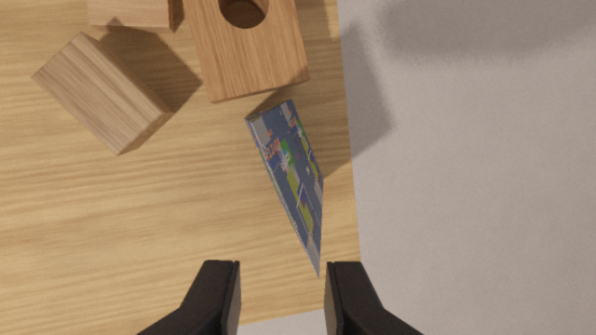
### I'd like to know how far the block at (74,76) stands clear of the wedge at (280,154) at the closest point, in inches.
2.2

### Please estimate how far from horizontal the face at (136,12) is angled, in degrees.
0

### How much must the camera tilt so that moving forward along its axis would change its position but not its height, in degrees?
77

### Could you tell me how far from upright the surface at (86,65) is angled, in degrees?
90

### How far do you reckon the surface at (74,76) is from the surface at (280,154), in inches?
5.9

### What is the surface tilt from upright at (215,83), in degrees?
90

